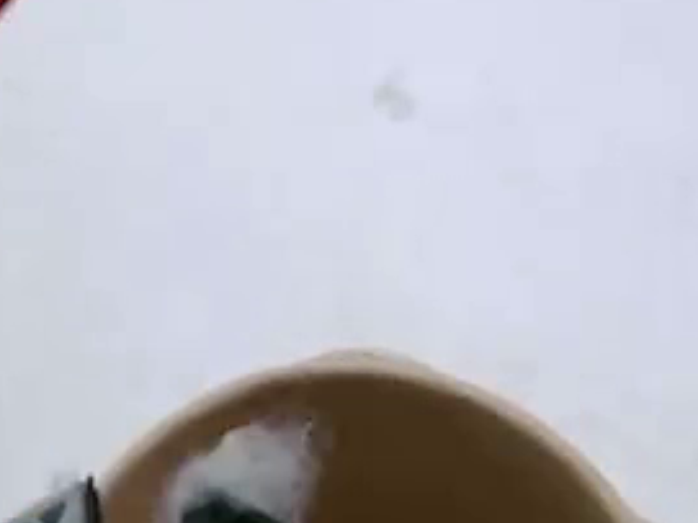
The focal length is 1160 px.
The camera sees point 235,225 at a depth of 14.8 in.
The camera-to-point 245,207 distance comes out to 14.9 in.
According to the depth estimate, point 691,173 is 14.1 in from the camera.
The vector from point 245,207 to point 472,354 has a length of 3.5 in.
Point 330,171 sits 15.0 in from the camera.
